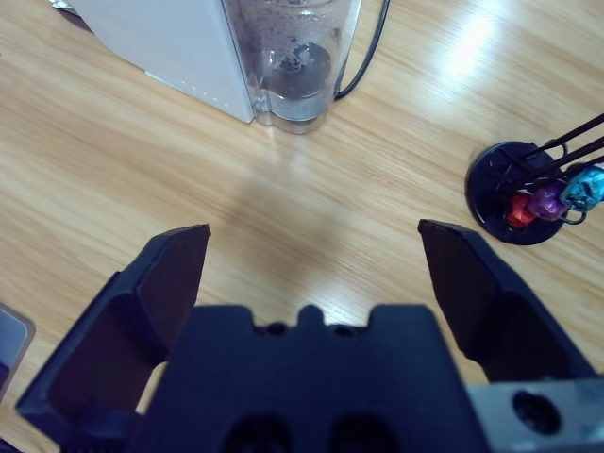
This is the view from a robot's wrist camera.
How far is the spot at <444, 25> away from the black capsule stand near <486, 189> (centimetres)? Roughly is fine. 20
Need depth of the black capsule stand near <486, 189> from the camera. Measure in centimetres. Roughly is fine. 29
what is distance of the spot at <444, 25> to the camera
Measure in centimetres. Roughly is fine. 31
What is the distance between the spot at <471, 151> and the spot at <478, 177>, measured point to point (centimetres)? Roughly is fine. 3
